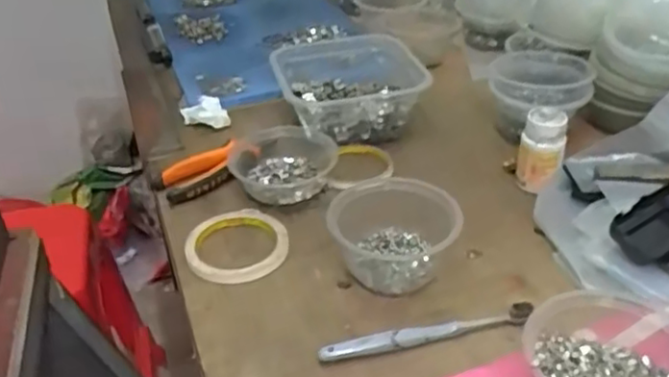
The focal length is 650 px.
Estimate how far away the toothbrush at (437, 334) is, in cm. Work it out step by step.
Edge pixels: (318, 355), (532, 311)
Actual span across the view ≈ 17.8 cm
Span in the image = √((532 − 318)² + (355 − 311)²) = 218 px
Depth = focal length × actual span / span in the image = 650 × 17.8 / 218 = 53.1 cm
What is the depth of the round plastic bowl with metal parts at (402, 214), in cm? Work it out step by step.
Edge pixels: (326, 224), (463, 224)
Actual span across the view ≈ 12.6 cm
Span in the image = 463 − 326 = 137 px
Depth = focal length × actual span / span in the image = 650 × 12.6 / 137 = 59.8 cm
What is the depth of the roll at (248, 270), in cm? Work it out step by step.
Edge pixels: (184, 246), (289, 246)
Actual span across the view ≈ 10.2 cm
Span in the image = 289 − 184 = 105 px
Depth = focal length × actual span / span in the image = 650 × 10.2 / 105 = 63.1 cm
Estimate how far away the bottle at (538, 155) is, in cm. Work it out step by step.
Edge pixels: (550, 107), (533, 193)
Actual span across the view ≈ 9.2 cm
Span in the image = √((550 − 533)² + (193 − 107)²) = 88 px
Depth = focal length × actual span / span in the image = 650 × 9.2 / 88 = 68.0 cm
